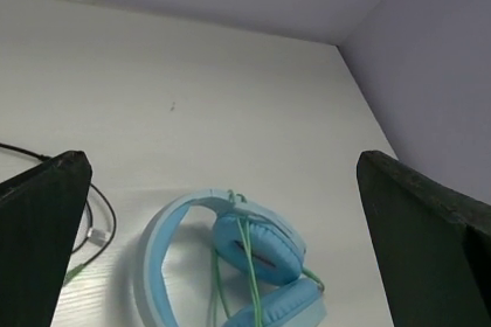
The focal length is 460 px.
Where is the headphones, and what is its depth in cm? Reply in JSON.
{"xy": [253, 237], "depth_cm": 49.3}
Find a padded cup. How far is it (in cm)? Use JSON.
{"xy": [278, 261], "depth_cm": 49.6}
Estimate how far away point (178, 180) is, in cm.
58.9
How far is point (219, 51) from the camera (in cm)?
79.2
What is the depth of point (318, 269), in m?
0.618
